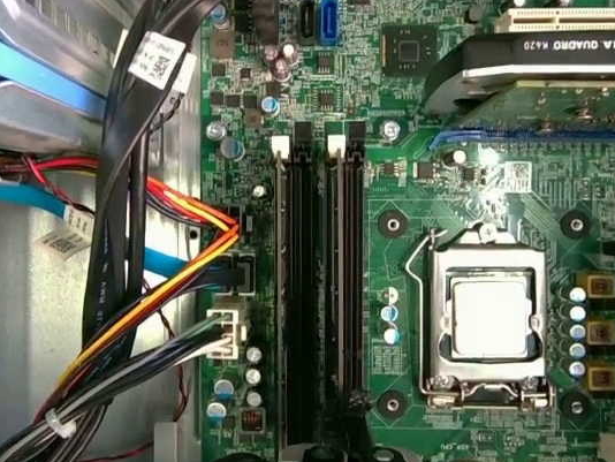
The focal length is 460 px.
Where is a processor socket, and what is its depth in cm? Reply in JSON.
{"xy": [485, 326], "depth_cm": 18.1}
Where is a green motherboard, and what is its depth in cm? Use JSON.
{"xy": [581, 201], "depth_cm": 18.5}
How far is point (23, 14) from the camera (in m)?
0.10
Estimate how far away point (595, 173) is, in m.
0.18
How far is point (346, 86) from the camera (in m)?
0.18
